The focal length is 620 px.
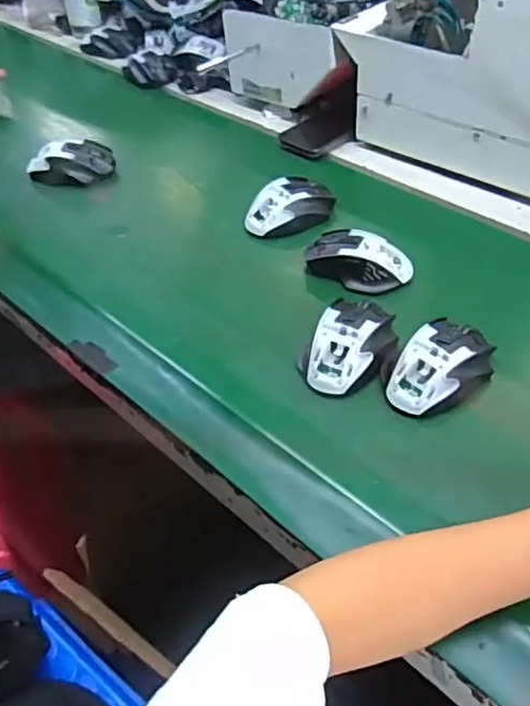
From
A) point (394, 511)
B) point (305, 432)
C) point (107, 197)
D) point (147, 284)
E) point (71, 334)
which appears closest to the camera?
point (394, 511)

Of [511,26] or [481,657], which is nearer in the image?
[481,657]

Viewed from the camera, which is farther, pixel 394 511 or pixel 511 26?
pixel 511 26

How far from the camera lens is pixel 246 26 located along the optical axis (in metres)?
0.895

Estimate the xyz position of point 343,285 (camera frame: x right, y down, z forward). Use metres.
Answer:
(0.087, -0.074, 0.665)

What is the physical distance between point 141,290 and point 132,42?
741 mm

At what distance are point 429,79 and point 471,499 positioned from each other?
534 mm

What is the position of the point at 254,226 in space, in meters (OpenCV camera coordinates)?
(-0.011, -0.153, 0.745)

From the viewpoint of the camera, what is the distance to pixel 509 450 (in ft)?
1.671

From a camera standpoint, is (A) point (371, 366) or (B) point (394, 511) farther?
(A) point (371, 366)

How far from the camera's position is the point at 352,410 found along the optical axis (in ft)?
1.788

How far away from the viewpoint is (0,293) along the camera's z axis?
67.9cm

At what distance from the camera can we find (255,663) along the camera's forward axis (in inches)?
13.39

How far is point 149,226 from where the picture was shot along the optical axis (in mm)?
790

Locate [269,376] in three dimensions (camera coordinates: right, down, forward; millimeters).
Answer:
(6, 22, 580)

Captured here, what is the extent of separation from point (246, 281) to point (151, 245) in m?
0.145

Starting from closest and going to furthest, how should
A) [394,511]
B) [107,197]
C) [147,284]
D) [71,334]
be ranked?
[394,511] < [71,334] < [147,284] < [107,197]

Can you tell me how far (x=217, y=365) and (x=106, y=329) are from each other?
0.413 ft

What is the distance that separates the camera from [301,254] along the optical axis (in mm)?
701

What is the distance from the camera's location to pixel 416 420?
21.09 inches

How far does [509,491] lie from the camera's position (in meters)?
0.473

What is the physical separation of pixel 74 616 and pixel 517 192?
2.391 feet

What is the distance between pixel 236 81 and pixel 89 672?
2.739 feet
